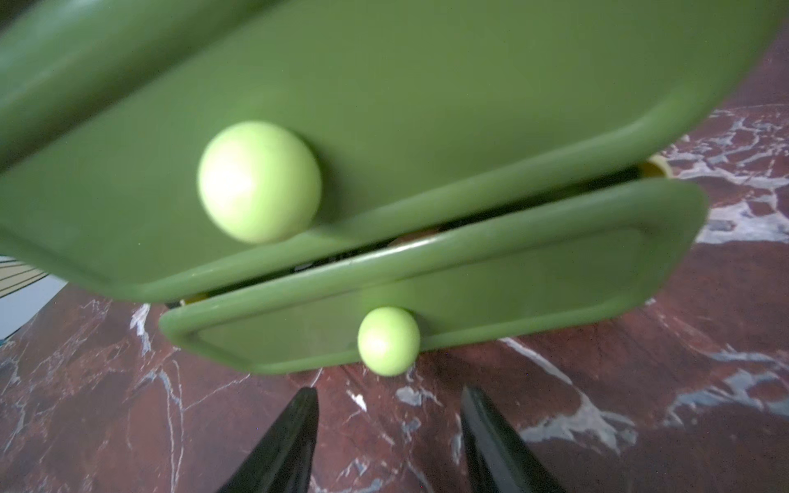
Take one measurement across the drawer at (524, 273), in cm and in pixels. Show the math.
True size ~ 18.5 cm
Edges: (206, 356), (698, 229)
Apparent size = sqrt((698 - 206)**2 + (356 - 229)**2) = 508 px
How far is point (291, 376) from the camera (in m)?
0.163
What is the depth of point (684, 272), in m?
0.119
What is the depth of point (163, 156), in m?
0.066
